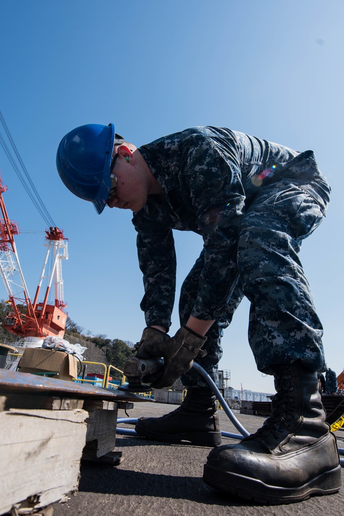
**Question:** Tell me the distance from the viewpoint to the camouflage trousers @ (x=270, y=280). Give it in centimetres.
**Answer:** Roughly 83.0 cm.

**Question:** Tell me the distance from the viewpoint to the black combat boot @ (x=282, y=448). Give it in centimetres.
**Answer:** Roughly 71.0 cm.

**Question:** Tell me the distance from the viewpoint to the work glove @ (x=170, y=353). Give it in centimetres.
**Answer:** Roughly 100.0 cm.

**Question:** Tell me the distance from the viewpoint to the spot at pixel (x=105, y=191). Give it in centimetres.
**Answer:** Roughly 116.1 cm.

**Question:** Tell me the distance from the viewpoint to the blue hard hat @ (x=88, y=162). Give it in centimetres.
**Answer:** Roughly 113.8 cm.

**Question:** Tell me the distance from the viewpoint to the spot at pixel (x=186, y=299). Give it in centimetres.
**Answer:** Roughly 135.7 cm.

